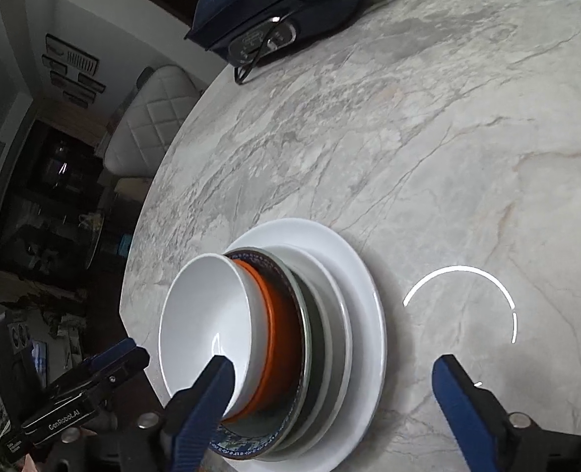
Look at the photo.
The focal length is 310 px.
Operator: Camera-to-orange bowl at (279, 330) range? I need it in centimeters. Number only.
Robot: 16.0
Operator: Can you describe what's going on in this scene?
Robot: A stack of dishes sits on a grey marble-look tabletop, with plates at the bottom and bowls on top. Gripper fingers reach in from the lower edge of the view. A padded chair and a darker part of the room are visible beyond the table.
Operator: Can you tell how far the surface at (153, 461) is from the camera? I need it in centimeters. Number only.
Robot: 5.5
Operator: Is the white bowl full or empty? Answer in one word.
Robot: Empty
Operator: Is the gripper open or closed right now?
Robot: It is open.
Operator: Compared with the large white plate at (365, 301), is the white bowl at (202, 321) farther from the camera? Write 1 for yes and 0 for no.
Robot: 1
